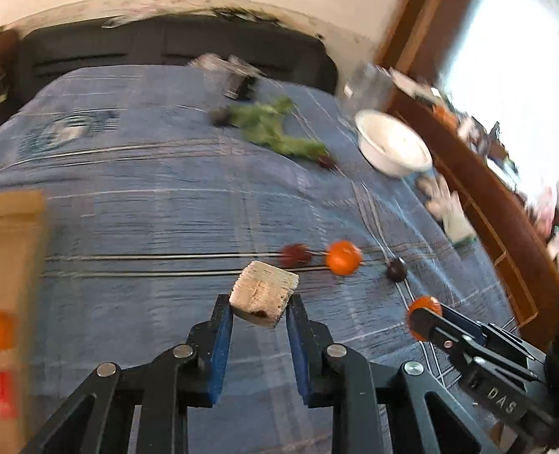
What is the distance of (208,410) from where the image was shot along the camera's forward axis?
123mm

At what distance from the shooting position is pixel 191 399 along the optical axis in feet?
0.200

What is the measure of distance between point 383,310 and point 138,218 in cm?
23.7

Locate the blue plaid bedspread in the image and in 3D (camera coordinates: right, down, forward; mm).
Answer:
(161,205), at (-107, -20, 215)

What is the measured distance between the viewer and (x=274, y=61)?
1062 mm

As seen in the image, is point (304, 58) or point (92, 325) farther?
point (304, 58)

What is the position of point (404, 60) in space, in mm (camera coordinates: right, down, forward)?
(596, -773, 901)

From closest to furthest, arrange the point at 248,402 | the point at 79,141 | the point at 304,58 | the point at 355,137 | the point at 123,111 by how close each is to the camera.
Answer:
the point at 248,402
the point at 79,141
the point at 123,111
the point at 355,137
the point at 304,58

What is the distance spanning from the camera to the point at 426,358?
0.194 m

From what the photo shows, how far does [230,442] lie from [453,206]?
0.455 m

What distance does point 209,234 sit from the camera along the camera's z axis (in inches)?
8.36

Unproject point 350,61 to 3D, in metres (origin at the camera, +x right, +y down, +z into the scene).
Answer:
(0.451, -1.004, 1.287)

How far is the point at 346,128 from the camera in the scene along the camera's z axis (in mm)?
466

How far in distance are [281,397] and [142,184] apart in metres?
0.221

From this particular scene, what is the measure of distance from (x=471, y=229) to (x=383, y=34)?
151.3 cm

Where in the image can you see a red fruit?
(1, 392)

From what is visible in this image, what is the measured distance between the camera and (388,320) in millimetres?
211

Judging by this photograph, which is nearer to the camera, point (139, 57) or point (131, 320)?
point (131, 320)

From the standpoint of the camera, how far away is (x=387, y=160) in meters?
0.364
